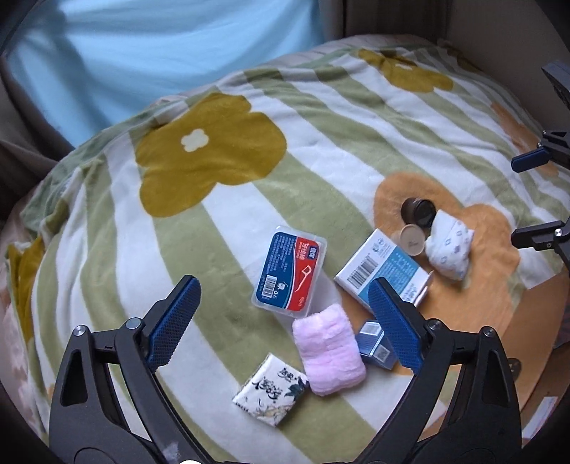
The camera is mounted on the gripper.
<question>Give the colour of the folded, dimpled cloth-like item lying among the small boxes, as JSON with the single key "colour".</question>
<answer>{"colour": "pink"}</answer>
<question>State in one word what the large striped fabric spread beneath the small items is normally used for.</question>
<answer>Bedding</answer>
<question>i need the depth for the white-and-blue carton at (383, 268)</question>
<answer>about 20.1 centimeters</answer>
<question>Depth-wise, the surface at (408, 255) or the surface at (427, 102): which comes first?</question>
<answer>the surface at (408, 255)</answer>
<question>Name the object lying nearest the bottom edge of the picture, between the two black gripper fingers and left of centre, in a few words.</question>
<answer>A small white patterned packet</answer>
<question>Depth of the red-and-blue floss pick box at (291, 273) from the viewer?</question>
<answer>about 19.0 centimeters</answer>
